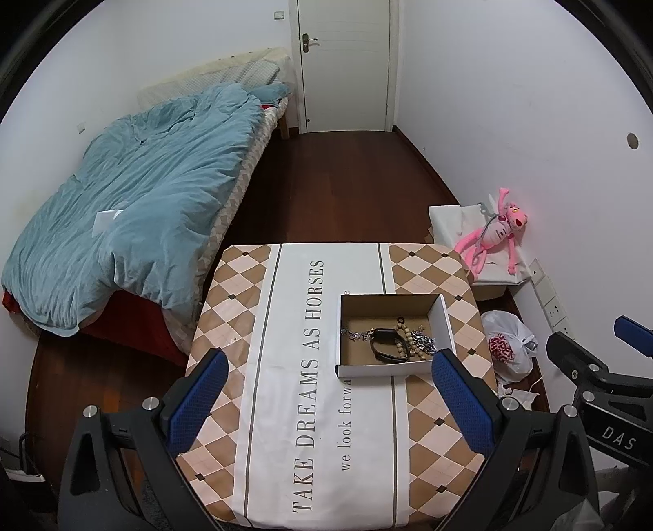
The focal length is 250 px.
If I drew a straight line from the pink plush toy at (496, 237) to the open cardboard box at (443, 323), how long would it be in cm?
A straight line from the pink plush toy at (496, 237) to the open cardboard box at (443, 323) would be 69.5 centimeters long.
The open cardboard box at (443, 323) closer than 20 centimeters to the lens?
no
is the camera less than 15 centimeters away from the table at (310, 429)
no
